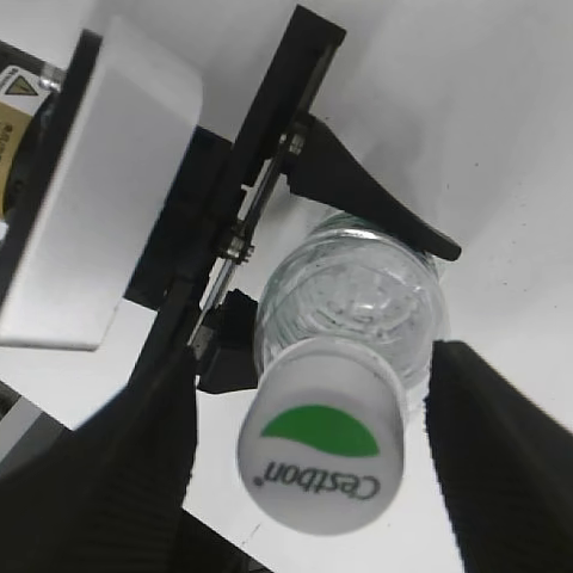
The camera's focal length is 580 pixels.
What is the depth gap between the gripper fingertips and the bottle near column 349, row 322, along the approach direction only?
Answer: approximately 1.4 in
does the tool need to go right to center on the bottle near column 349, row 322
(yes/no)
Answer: yes
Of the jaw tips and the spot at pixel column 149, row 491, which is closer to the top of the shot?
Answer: the jaw tips
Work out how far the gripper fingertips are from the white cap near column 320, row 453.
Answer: approximately 0.7 in
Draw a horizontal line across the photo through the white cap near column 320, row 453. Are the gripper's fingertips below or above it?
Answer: above
